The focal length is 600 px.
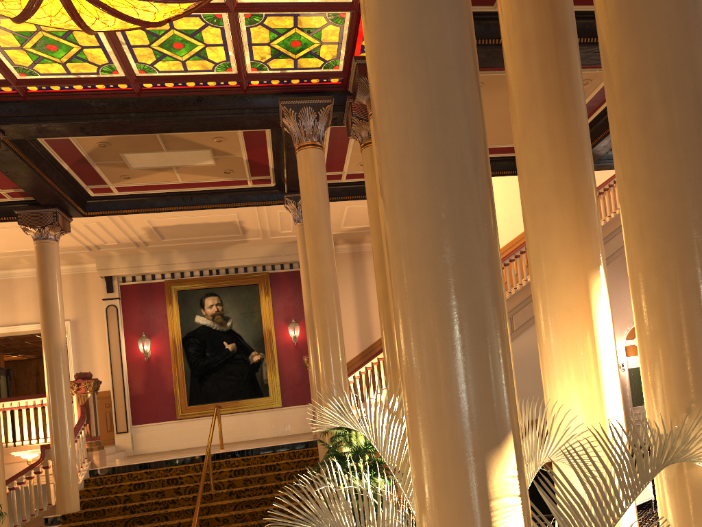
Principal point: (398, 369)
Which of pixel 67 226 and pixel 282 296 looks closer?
pixel 67 226

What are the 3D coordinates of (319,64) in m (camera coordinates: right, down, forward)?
(-0.98, -3.62, 7.09)

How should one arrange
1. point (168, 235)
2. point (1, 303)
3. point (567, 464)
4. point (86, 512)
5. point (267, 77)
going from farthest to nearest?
1. point (1, 303)
2. point (168, 235)
3. point (86, 512)
4. point (267, 77)
5. point (567, 464)

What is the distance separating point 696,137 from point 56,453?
1023 centimetres

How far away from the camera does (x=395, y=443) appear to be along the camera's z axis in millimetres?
2221

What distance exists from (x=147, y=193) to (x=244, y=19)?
5.09 metres

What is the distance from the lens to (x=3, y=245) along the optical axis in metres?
12.5

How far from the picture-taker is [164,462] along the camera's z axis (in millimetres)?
10888

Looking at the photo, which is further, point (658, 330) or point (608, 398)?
point (608, 398)

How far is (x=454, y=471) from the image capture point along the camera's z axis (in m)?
1.68

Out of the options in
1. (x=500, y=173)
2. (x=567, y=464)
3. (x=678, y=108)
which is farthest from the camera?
(x=500, y=173)

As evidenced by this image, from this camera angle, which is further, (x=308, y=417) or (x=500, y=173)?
(x=308, y=417)

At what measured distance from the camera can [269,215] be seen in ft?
41.6

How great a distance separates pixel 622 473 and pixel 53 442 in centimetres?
991

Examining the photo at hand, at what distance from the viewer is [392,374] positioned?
738 cm

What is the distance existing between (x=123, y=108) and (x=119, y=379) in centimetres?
855

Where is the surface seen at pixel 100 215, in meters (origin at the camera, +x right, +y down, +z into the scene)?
(-5.21, -2.67, 10.36)

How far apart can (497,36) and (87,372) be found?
29.1 ft

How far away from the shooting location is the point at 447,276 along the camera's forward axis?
1.69 metres

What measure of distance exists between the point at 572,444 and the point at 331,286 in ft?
18.3

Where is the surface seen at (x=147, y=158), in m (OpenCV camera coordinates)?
(-3.85, -3.20, 9.05)

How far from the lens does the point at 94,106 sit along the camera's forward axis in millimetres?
7170

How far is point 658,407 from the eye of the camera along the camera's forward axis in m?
1.94
